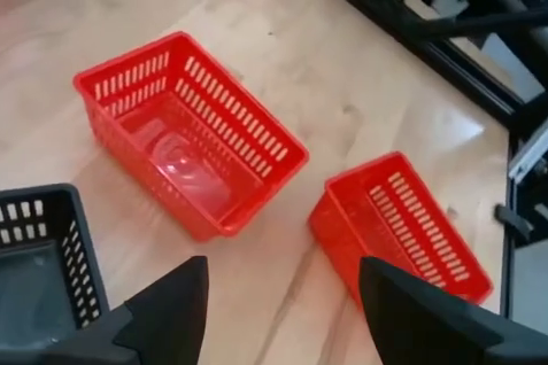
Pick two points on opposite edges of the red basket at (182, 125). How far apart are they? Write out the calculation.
Actual size ≈ 11.4 cm
Opposite edges: (134, 176), (232, 78)
Size in the image = √((232 − 134)² + (176 − 78)²) = 139 px
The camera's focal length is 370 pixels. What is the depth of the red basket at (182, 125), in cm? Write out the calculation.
Distance from the camera = focal length × actual size / size in the image = 370 × 11.4 / 139 = 30.3 cm
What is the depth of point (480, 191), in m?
0.48
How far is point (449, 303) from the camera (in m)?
0.07
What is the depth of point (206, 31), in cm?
40.3
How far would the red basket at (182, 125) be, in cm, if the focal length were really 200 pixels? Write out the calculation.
Distance from the camera = focal length × actual size / size in the image = 200 × 11.4 / 139 = 16.4 cm
